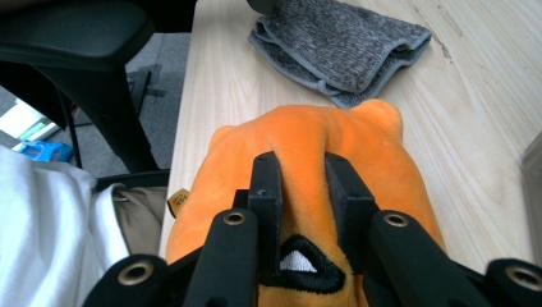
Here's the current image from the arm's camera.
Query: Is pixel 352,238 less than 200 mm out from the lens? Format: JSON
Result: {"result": true}
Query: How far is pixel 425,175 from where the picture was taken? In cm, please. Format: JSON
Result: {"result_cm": 20.3}
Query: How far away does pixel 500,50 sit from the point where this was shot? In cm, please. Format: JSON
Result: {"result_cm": 26.1}
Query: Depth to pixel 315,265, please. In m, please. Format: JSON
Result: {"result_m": 0.075}
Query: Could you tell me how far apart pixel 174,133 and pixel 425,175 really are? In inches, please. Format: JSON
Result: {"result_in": 42.7}
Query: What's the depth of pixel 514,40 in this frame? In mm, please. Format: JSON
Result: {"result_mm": 266}
